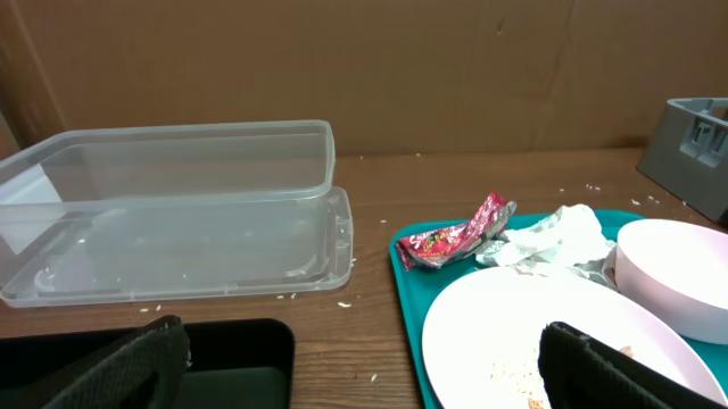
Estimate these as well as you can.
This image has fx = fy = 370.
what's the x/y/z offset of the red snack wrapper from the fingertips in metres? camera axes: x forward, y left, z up (0.270, -0.066, -0.009)
